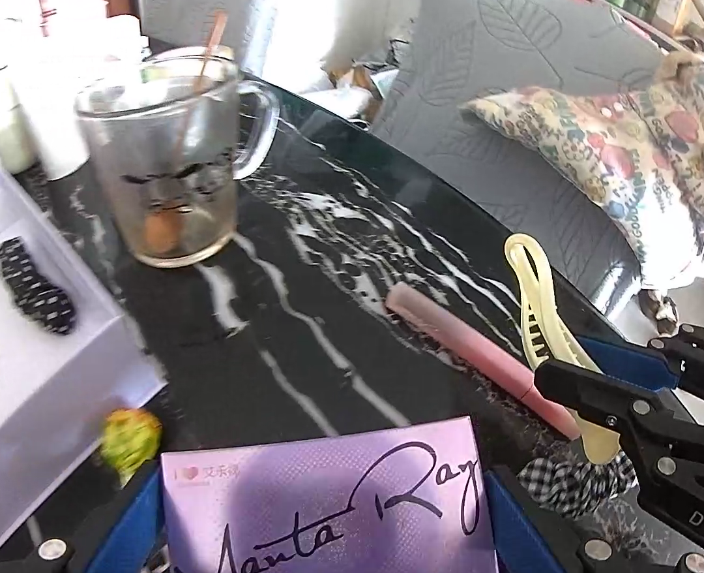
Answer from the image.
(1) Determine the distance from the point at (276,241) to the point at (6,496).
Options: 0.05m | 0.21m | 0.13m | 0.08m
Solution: 0.21m
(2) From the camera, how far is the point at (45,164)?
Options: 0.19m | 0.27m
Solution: 0.27m
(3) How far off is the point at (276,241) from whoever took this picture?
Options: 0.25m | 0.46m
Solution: 0.25m
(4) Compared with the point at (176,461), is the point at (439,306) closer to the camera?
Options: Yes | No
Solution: No
